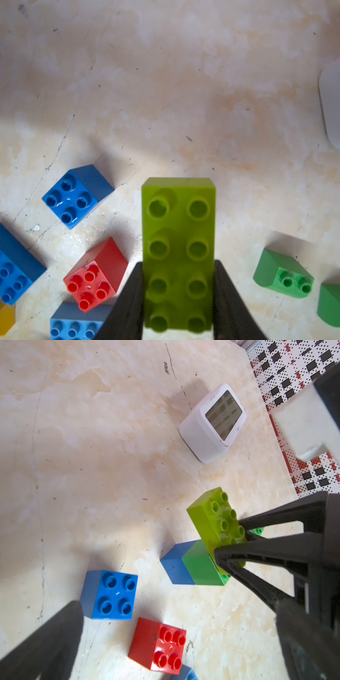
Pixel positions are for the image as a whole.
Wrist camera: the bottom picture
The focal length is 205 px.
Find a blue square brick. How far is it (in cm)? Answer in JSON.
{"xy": [110, 595], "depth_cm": 15.5}
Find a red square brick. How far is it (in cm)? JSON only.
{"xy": [157, 644], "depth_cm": 17.0}
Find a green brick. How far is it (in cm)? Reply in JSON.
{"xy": [201, 569], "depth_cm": 19.6}
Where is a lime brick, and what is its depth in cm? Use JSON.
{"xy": [214, 518], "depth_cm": 16.3}
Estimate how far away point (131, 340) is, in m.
0.300
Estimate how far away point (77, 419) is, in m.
0.215
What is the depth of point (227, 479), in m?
0.370
